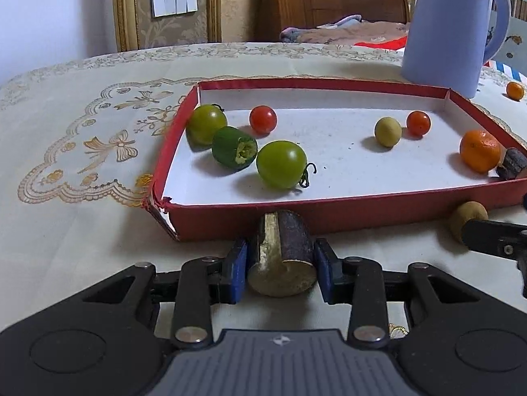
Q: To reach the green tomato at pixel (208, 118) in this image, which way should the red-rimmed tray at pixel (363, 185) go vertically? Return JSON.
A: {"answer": "up"}
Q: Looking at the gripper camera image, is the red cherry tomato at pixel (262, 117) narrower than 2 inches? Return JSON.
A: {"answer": true}
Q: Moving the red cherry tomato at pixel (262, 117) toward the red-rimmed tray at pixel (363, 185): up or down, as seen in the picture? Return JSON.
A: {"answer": "down"}
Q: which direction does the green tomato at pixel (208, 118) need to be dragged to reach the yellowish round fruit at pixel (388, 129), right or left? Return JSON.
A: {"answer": "right"}
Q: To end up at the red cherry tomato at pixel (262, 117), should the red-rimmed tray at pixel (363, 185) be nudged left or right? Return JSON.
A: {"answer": "left"}
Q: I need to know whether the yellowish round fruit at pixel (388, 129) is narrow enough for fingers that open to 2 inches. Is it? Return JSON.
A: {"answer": true}
